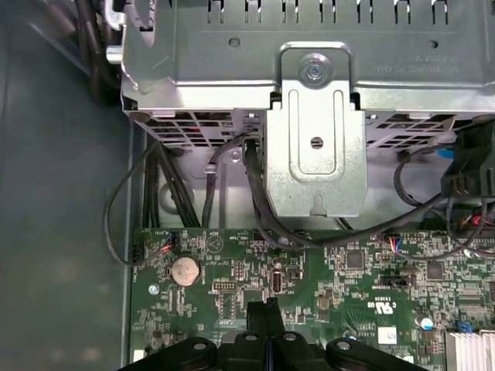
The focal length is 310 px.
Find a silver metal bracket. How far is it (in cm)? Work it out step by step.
Location: (315, 165)
Edge pixels: (316, 42), (316, 215)
Size in pixels = 215 - 42 = 173 px
Actual size ~ 8.6 cm
Distance from the camera = focal length * actual size / size in pixels = 310 * 8.6 / 173 = 15.4 cm
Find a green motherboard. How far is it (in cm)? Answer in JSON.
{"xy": [354, 290], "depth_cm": 22.1}
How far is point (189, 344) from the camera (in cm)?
10.5
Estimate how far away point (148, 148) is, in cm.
21.6
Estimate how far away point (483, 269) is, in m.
0.221
